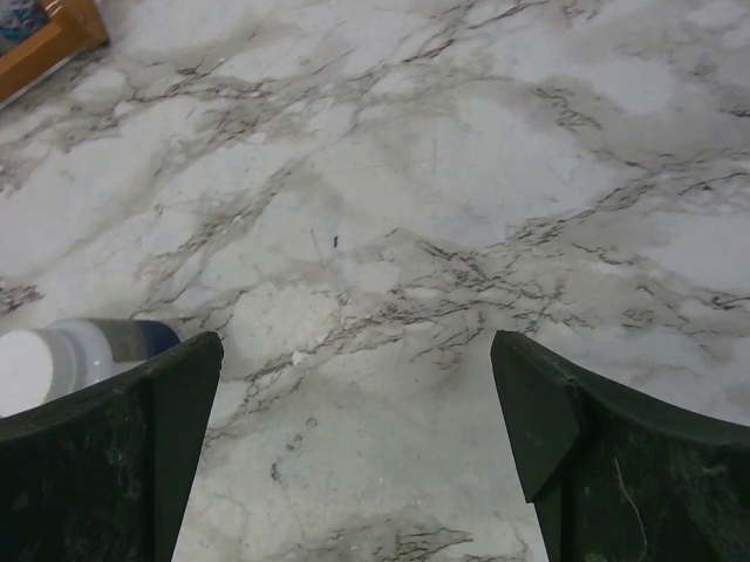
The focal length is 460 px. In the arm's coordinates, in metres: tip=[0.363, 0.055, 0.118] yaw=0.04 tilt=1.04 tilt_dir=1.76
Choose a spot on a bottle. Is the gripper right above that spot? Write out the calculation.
Bottle: at (50, 362)
Going straight down, the gripper lands at: (409, 343)
Error right in the picture ≈ -0.139 m
Error up in the picture ≈ -0.007 m
Picture right, in the arm's axes = (cos(yaw), sin(yaw)) = (cos(0.04), sin(0.04)) = (0.999, 0.040)
Picture up, in the arm's axes = (-sin(yaw), cos(yaw)) = (-0.040, 0.999)
Move = error right · picture right + error up · picture up = -0.139 · (0.999, 0.040) + (-0.007) · (-0.040, 0.999) = (-0.139, -0.013) m
Goal = tip + move = (0.363, 0.055) + (-0.139, -0.013) = (0.224, 0.042) m
Distance to move = √((-0.139)² + (-0.013)²) = 0.140 m
Lined up (within 0.02 m)? 0.140 ≥ 0.02, so no
